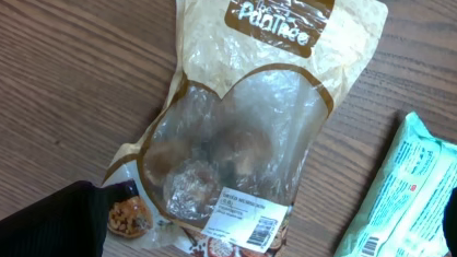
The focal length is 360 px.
### To nest the mint-green packet seen at (394,242) onto the snack pouch seen at (279,31), which horizontal direction must the mint-green packet seen at (394,242) move as the camera sees it: left or right?
left

### In a copy of this image mirrored left-to-right, is the snack pouch seen at (279,31) to the right or left of the mint-green packet seen at (394,242)?
right

### Plotting raw top-origin pixel (x, y) centers on a standard y-up chart, which point sits nearer the chart's bottom, the snack pouch seen at (279,31) or the mint-green packet seen at (394,242)?
the snack pouch

### For a loop over y counting down from height-1 in top-left-origin pixel coordinates, which is reached first, the snack pouch seen at (279,31) or the mint-green packet seen at (394,242)?
the mint-green packet

